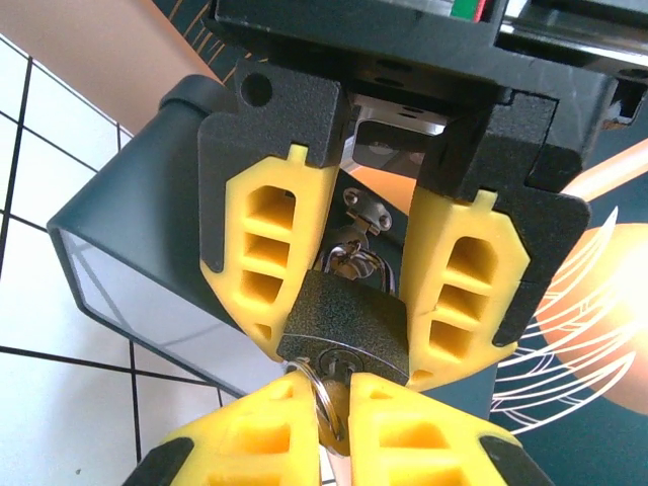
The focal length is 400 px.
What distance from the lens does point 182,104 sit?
0.14 meters

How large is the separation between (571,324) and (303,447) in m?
0.53

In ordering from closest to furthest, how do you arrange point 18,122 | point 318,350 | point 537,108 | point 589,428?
point 537,108 → point 318,350 → point 18,122 → point 589,428

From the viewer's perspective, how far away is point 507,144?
6.9 centimetres

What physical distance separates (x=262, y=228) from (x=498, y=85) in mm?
52

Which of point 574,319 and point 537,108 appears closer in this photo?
point 537,108

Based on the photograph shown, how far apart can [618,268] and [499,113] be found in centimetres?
53.7

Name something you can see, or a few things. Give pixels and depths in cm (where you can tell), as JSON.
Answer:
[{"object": "wire ring", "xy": [324, 394]}, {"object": "padlock", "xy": [344, 324], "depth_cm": 9.6}, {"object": "key", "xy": [336, 421], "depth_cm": 8.5}]

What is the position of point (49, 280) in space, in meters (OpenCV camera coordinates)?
(-0.190, 0.023, 0.274)

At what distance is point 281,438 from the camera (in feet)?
0.23

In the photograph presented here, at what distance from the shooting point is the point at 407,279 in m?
0.11

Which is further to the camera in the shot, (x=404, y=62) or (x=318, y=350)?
(x=318, y=350)

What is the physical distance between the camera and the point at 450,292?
0.305 feet

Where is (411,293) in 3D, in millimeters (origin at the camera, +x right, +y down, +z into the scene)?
(22, 11, 99)

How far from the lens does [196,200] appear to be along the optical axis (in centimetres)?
12.4

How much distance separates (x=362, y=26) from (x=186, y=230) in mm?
79

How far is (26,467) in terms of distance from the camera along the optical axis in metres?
0.21

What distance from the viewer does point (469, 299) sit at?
92mm
